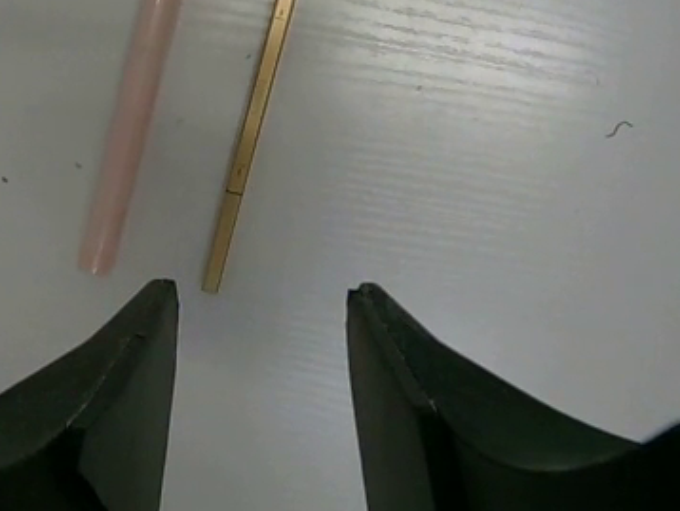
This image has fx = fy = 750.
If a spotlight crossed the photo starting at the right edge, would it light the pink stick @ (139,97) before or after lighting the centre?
after
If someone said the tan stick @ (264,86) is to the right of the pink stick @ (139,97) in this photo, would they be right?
yes
